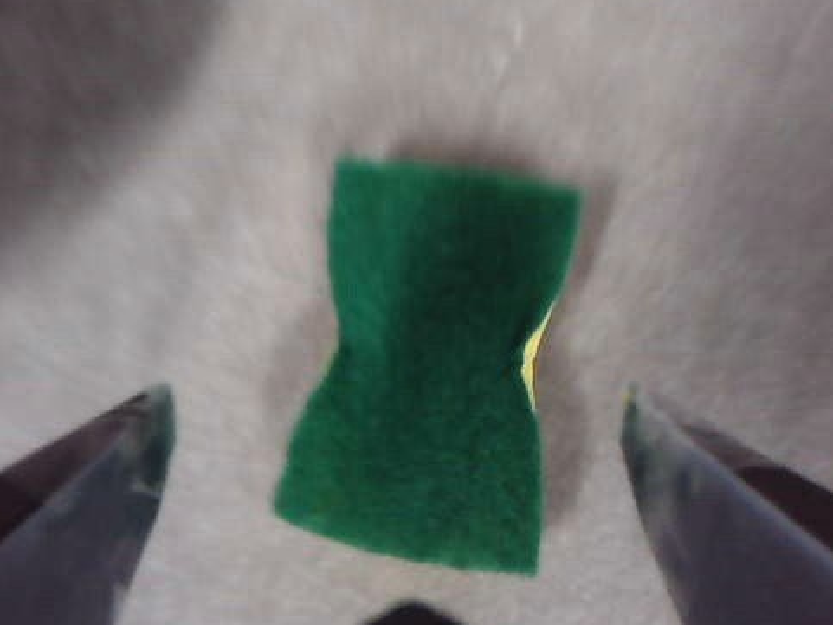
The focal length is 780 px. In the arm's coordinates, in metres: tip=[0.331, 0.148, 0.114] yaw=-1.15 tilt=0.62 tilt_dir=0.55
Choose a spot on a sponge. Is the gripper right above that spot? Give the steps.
Sponge: at (432, 362)
Going straight down, the gripper lands at: (421, 419)
Error right in the picture ≈ 0.003 m
Error up in the picture ≈ 0.014 m
Picture right, in the arm's axes = (cos(yaw), sin(yaw)) = (cos(-1.15), sin(-1.15)) = (0.408, -0.913)
Picture up, in the arm's axes = (-sin(yaw), cos(yaw)) = (0.913, 0.408)
Move = error right × picture right + error up × picture up = 0.003 × (0.408, -0.913) + 0.014 × (0.913, 0.408) = (0.014, 0.003) m
Target = tip + move = (0.331, 0.148) + (0.014, 0.003) = (0.345, 0.151) m
Distance to move = √(0.014² + 0.003²) = 0.014 m
Lined up (within 0.02 m)? 0.014 < 0.02, so yes
